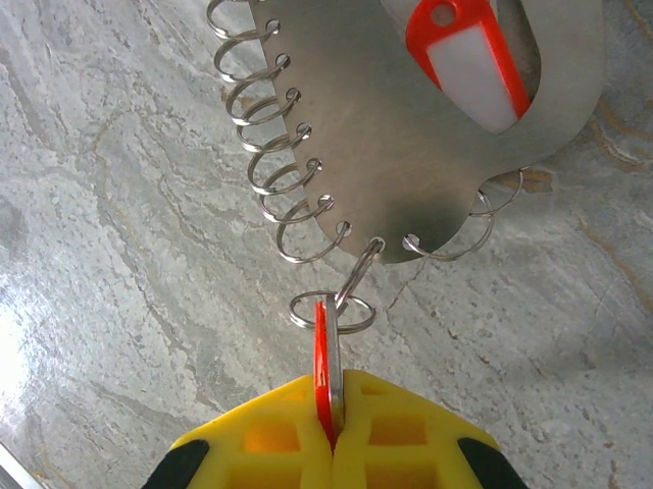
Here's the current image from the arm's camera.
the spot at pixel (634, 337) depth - 100 millimeters
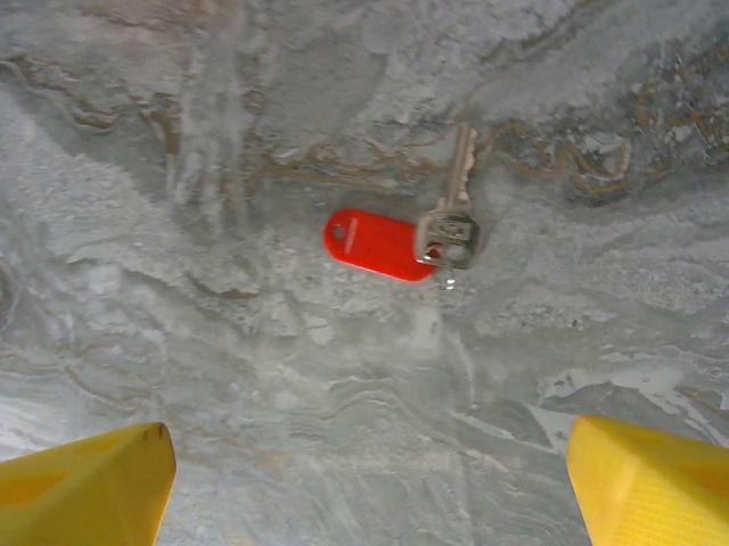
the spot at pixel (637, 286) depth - 150 millimeters
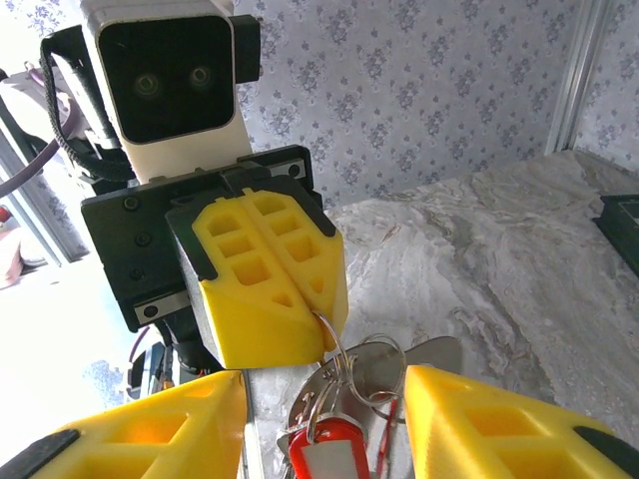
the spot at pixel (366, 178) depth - 777 millimeters
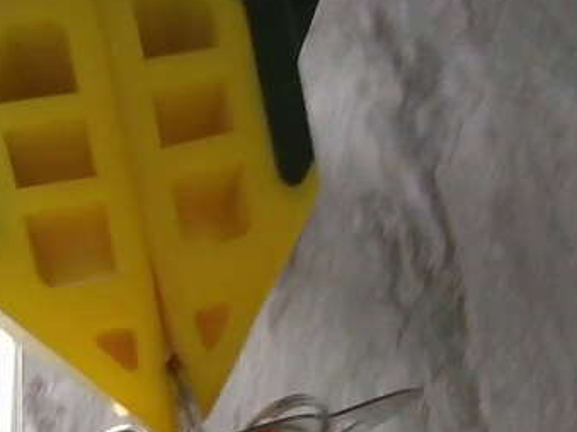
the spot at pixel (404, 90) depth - 626 millimeters
